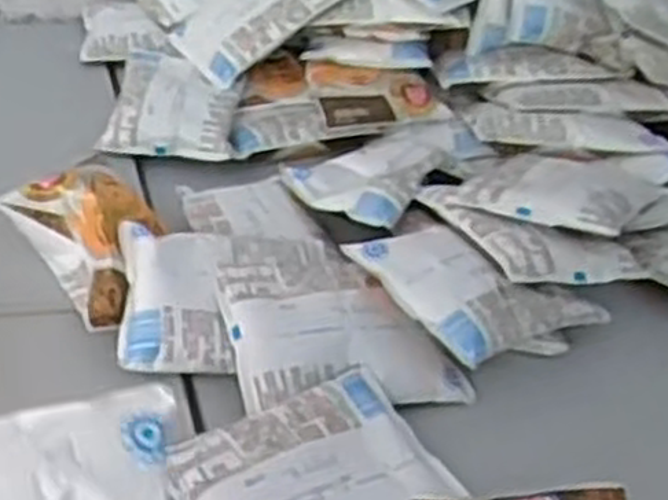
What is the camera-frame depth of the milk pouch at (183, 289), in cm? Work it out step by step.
Opposite edges: (177, 232), (177, 373)
True span parallel to the image plane: about 7.8 cm
Apparent span = 373 - 232 = 141 px
Focal length: about 1040 px
Depth = focal length * true span / apparent span = 1040 * 7.8 / 141 = 57.5 cm
